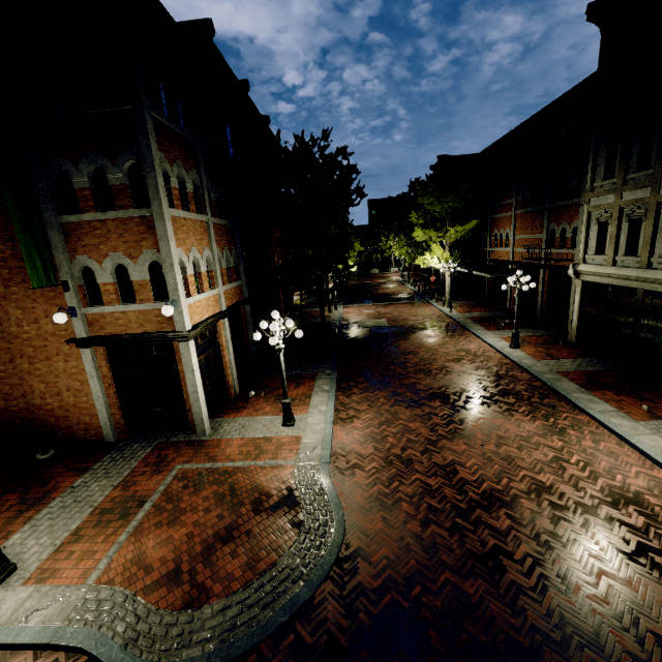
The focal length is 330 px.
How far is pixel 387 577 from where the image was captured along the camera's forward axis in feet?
18.6

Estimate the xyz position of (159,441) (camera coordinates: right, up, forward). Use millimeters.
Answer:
(-5281, -3398, 10211)

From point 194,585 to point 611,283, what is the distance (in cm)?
1697

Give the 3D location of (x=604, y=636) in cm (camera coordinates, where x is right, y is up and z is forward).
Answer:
(381, -425, 461)

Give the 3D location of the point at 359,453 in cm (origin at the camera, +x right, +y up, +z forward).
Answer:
(78, -335, 905)

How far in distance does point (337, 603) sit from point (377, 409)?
6488 millimetres

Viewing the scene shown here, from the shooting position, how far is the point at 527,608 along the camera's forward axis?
502 cm

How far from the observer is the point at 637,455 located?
8109mm

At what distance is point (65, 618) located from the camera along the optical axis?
528cm

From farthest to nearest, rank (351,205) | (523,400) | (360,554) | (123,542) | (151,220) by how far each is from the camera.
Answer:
(351,205), (523,400), (151,220), (123,542), (360,554)

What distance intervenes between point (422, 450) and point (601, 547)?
12.9 feet

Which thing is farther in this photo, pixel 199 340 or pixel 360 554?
pixel 199 340

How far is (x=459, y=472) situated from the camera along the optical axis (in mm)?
8031

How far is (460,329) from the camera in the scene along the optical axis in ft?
66.4

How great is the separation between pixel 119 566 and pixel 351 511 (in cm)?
449

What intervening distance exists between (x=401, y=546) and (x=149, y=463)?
7.01 metres

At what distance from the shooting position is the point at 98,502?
780 cm

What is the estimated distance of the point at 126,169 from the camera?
341 inches

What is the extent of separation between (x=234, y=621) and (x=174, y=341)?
6903 mm

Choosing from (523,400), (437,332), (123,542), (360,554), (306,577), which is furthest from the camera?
(437,332)

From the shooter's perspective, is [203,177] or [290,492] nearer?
[290,492]

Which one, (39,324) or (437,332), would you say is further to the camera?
(437,332)

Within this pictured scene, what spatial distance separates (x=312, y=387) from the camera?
43.6ft
